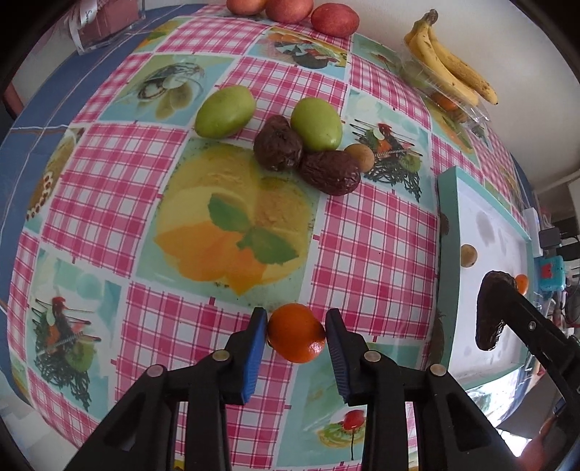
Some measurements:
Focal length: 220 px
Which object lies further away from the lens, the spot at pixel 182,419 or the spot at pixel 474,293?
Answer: The spot at pixel 474,293.
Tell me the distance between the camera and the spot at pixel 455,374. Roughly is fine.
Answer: About 169 millimeters.
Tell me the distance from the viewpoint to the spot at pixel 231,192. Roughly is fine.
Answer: About 145 millimeters.
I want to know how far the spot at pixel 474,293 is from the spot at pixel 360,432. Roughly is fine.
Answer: About 190 millimeters.
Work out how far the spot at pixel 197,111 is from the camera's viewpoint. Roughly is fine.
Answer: About 148 millimeters.
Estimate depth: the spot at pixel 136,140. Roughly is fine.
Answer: About 131 millimeters.
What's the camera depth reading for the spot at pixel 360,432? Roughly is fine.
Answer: About 135 millimeters.
